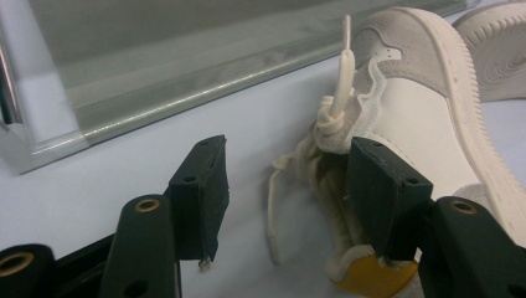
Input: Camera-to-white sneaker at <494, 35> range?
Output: 177 mm
